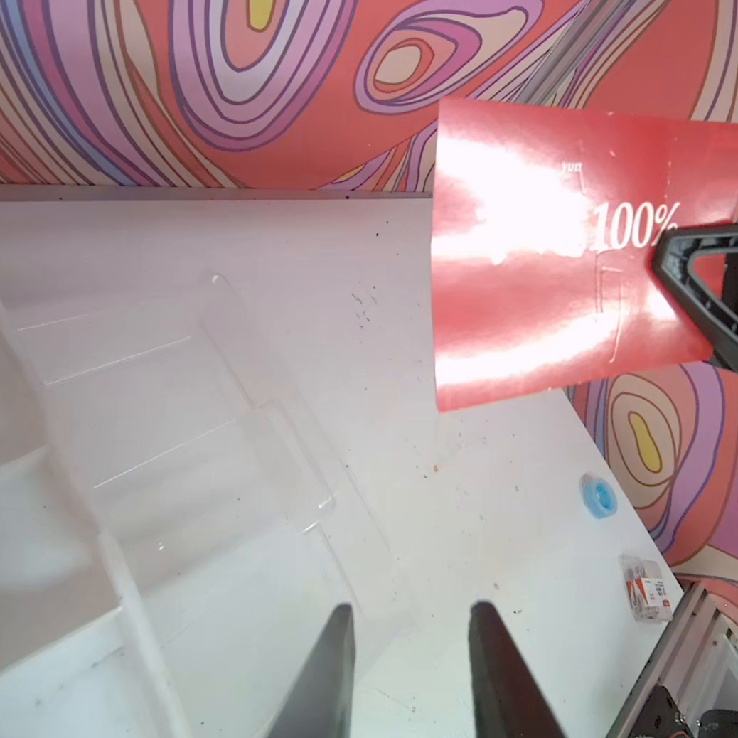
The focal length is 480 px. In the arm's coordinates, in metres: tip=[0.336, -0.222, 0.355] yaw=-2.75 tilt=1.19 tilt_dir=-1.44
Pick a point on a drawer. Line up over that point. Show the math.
Drawer: pixel (185, 421)
Spot straight below the gripper: (143, 713)
Error right in the image: about -0.028 m, after correcting for the viewing angle (in raw pixels, the point is right of the landing spot)
Error up in the image: about 0.201 m
Image right, in the arm's axes = (cos(yaw), sin(yaw)) = (cos(-2.75), sin(-2.75)) = (-0.924, -0.382)
Image up, in the arm's axes = (-sin(yaw), cos(yaw)) = (0.382, -0.924)
Move = error right * image right + error up * image up = -0.028 * (-0.924, -0.382) + 0.201 * (0.382, -0.924) = (0.103, -0.175) m
New position = tip + move = (0.336, -0.222) + (0.103, -0.175) = (0.439, -0.397) m
Length of the move = sqrt(0.103^2 + (-0.175)^2) = 0.203 m
Lined up before the move (within 0.02 m)? 0.203 >= 0.02, so no
